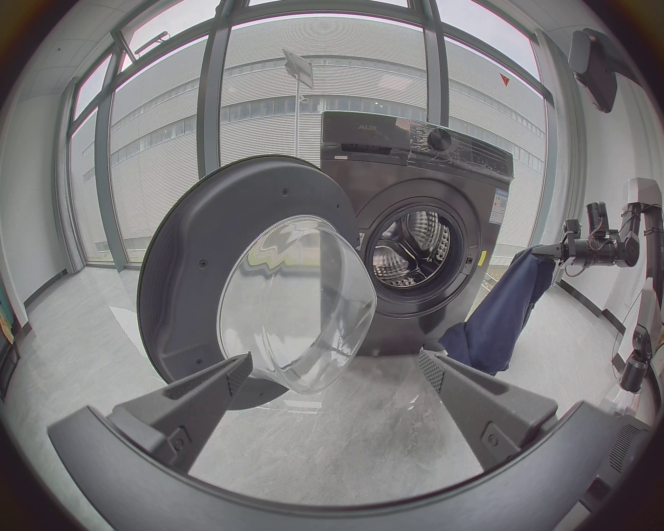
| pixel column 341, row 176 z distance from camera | 0.408 metres. |
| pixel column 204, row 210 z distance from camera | 0.140 metres. |
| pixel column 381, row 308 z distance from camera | 0.580 metres. |
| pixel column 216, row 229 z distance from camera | 0.155 metres. |
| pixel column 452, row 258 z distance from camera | 0.521 metres. |
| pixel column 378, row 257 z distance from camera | 0.806 metres. |
